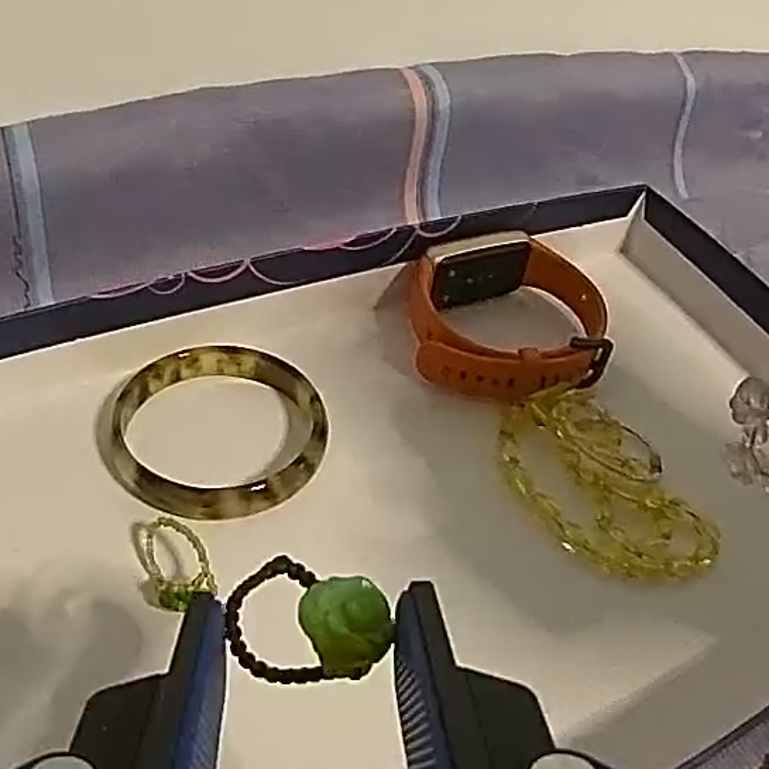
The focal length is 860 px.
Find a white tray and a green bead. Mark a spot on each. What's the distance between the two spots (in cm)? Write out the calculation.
White tray: pixel (6, 608), depth ≈ 20.6 cm
Green bead: pixel (343, 614), depth ≈ 12.6 cm
Offset across the image ≈ 8.4 cm
Depth offset = 20.6 − 12.6 = 8.0 cm
Straight-line distance = √(offset across the image² + depth offset²) = √(8.4² + 8.0²) = 11.6 cm
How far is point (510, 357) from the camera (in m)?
0.26
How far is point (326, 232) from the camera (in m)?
0.36
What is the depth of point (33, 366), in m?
0.25
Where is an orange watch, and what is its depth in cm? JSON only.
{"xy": [469, 271], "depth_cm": 29.1}
